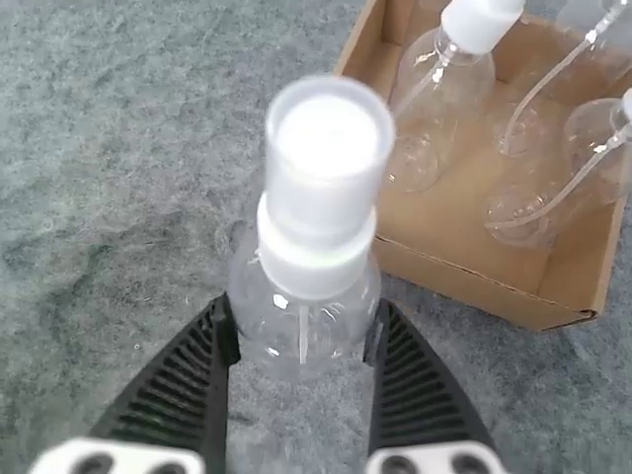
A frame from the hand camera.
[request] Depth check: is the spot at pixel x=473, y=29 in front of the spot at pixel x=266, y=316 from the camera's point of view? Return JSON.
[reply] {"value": false}
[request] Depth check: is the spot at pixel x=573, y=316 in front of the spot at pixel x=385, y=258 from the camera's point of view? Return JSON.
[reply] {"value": true}
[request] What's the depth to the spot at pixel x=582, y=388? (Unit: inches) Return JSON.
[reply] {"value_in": 9.0}
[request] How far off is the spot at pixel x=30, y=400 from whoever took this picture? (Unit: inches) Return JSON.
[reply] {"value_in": 9.0}
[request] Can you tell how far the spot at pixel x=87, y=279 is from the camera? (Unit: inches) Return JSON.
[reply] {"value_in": 9.7}
